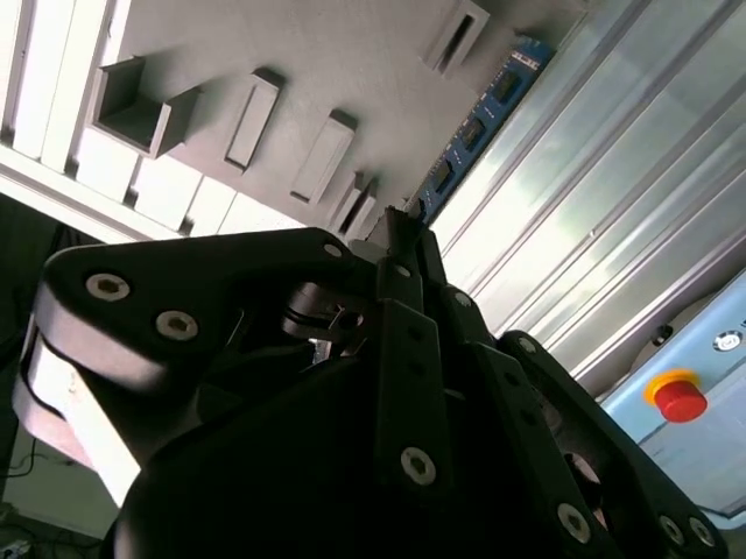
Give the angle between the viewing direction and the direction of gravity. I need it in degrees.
33
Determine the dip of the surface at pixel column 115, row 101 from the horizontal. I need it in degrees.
86
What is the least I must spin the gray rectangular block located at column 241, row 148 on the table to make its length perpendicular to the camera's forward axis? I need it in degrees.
62
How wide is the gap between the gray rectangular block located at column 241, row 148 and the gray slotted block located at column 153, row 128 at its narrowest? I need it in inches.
1
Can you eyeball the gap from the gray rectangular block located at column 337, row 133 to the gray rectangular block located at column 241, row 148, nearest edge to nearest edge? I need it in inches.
1
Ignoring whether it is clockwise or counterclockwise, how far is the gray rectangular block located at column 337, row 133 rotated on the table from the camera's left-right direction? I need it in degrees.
61
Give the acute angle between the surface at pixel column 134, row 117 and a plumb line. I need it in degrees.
8
